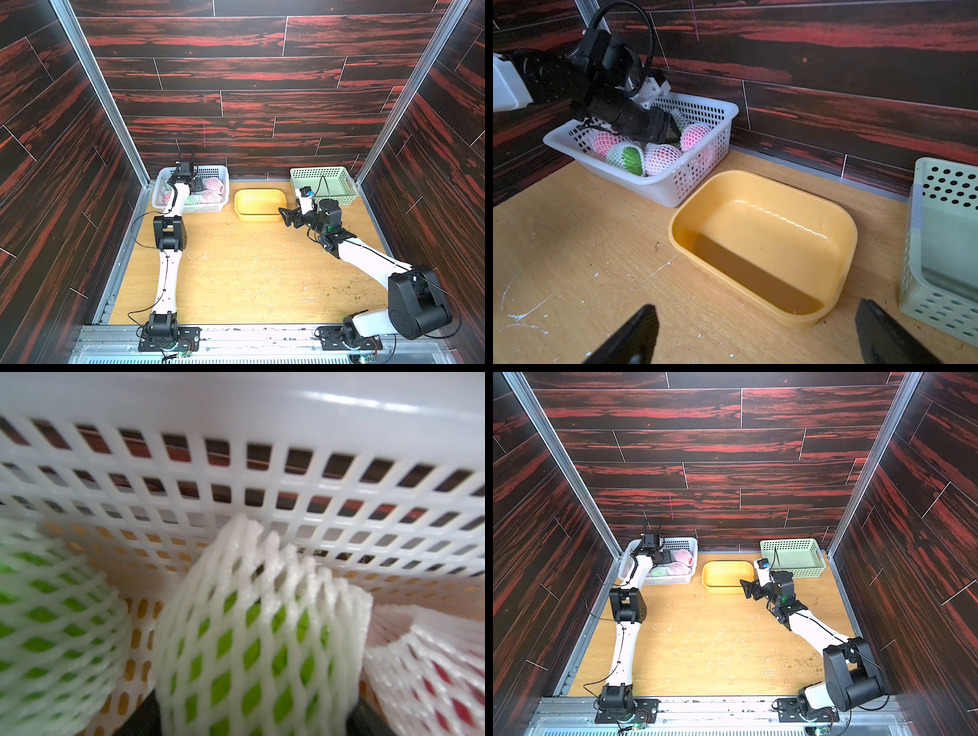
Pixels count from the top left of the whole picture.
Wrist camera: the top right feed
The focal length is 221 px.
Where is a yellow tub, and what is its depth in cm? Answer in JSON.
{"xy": [847, 238], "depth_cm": 29.7}
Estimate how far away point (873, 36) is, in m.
0.300
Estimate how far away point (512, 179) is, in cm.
56.1
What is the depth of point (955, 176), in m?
0.328
